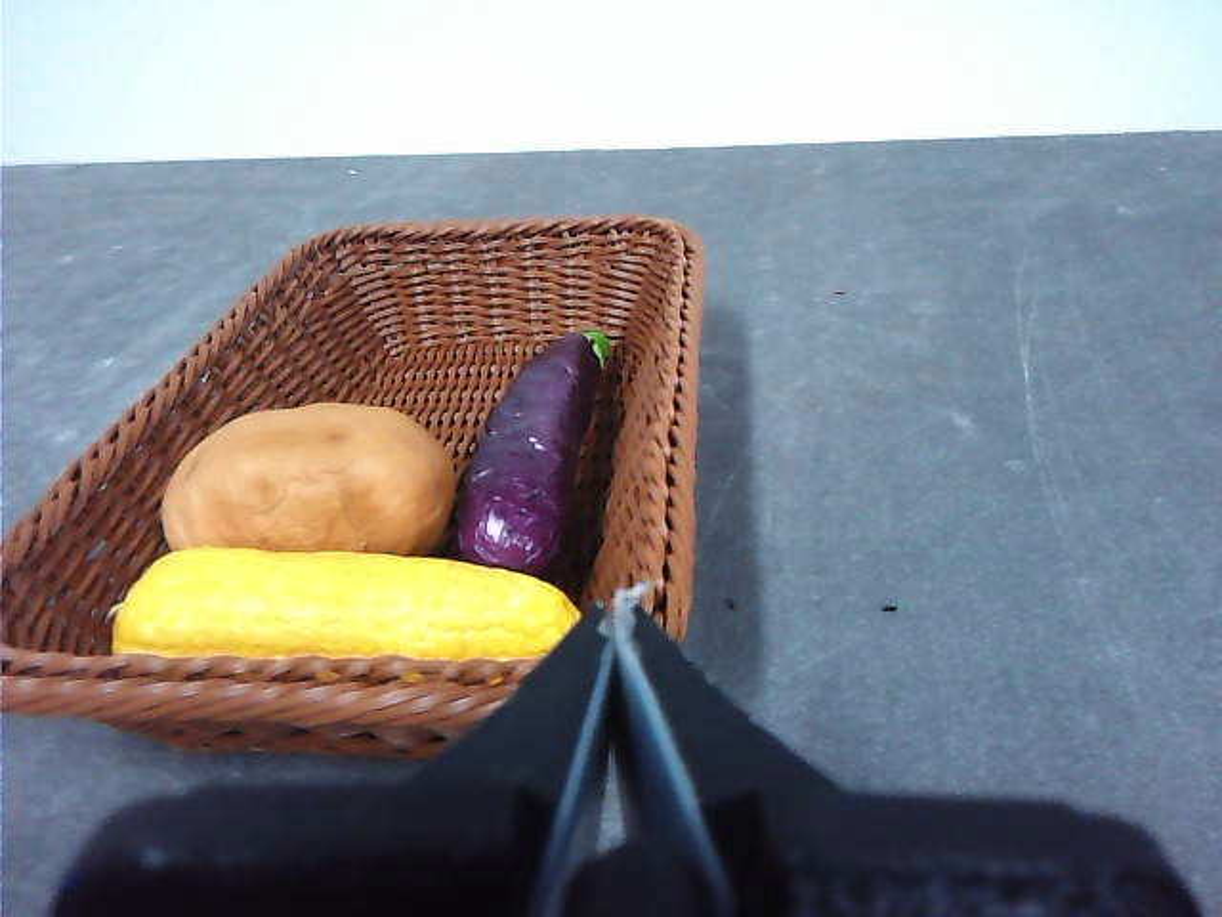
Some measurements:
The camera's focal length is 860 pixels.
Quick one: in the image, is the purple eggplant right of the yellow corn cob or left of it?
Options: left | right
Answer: right
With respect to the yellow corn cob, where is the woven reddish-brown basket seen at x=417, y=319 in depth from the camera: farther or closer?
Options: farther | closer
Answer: farther
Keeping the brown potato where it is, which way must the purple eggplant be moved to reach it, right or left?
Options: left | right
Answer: left
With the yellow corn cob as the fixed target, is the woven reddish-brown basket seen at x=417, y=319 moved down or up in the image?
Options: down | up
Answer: down
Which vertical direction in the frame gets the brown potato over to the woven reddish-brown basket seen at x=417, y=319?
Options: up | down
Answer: up
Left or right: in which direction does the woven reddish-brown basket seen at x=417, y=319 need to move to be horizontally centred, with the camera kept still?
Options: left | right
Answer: right
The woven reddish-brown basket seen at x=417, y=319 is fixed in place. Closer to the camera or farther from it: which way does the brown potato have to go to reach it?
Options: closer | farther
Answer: farther
